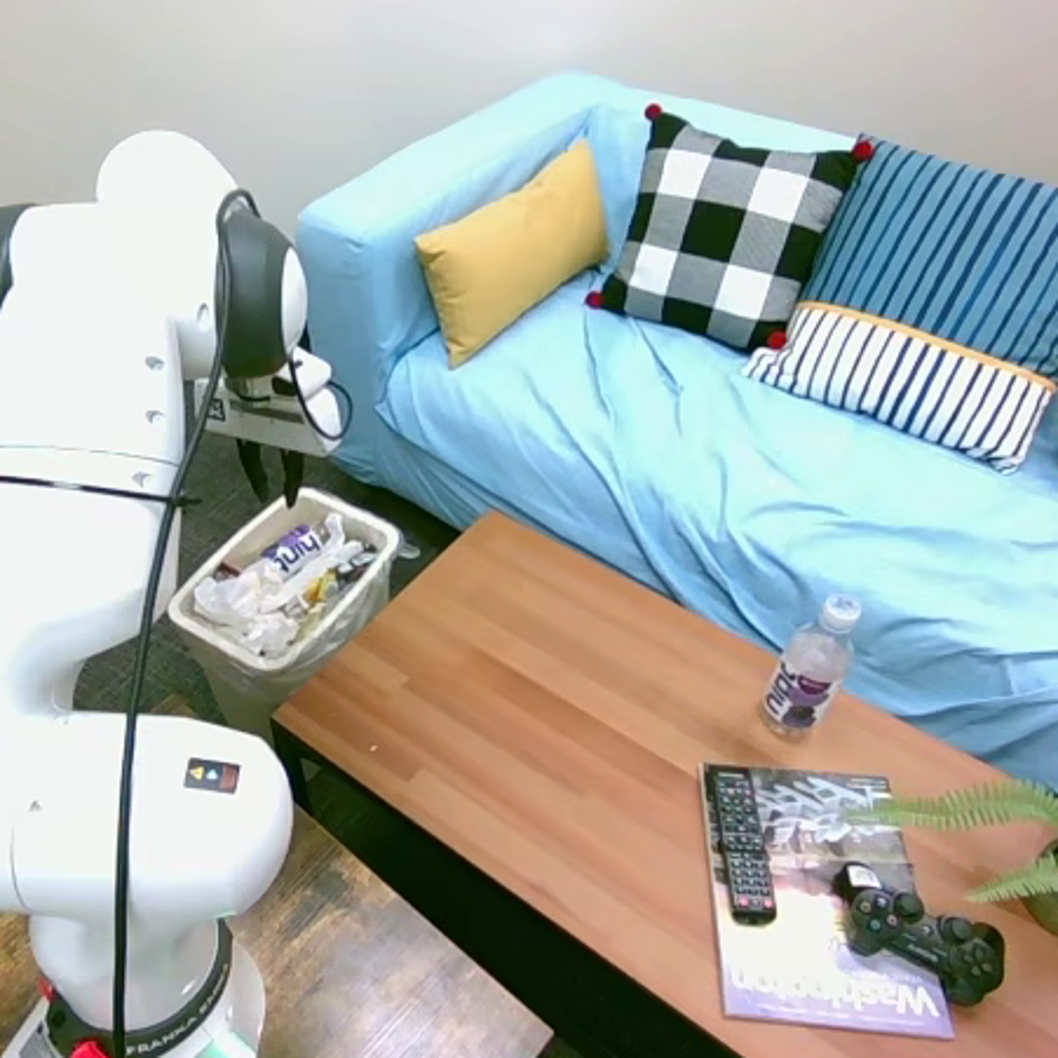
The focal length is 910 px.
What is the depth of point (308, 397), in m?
1.06
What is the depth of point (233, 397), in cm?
112.9
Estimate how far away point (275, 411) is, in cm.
111.0
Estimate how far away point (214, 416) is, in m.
1.16
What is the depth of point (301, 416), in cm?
109.4
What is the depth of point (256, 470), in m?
1.19
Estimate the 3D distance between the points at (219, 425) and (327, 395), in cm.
16.4
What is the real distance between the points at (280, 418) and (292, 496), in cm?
11.7
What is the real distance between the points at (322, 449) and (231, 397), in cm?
13.7
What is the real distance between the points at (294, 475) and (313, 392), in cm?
14.0
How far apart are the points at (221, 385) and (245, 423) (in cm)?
5.3
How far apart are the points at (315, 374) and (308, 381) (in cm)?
1.8
